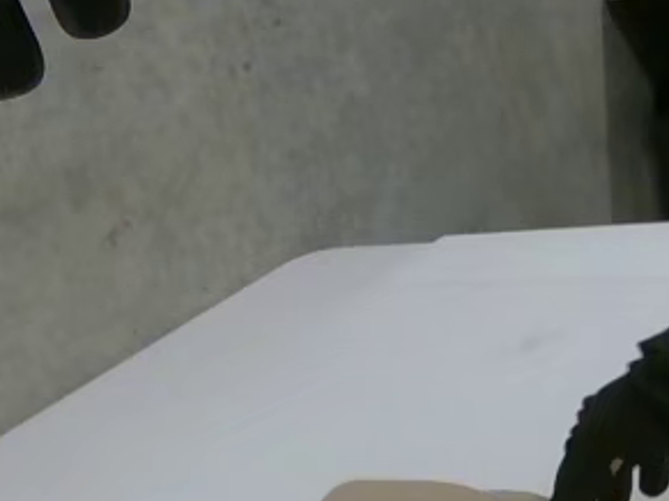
### Need depth of the surface at <385, 417> from the camera.
1: 55 centimeters
2: 30 centimeters
3: 101 centimeters
1

### Assess if the surface at <431, 47> is at a larger distance from the camera than the surface at <555, 49>.
1: Yes
2: No
2

### Estimate the distance between the camera and the surface at <665, 382>.
1: 29 centimeters
2: 16 centimeters
3: 9 centimeters
1

### Let me know the depth of the surface at <283, 247>.
1: 47 centimeters
2: 99 centimeters
2

### Range to the surface at <194, 86>?
1: 90 centimeters
2: 188 centimeters
3: 20 centimeters
4: 43 centimeters
1

### Along the viewing direction, how far away is the surface at <378, 99>?
1: 113 centimeters
2: 179 centimeters
1

### Give an estimate of the distance between the surface at <665, 382> and the surface at <283, 247>.
1: 39 centimeters
2: 72 centimeters
2

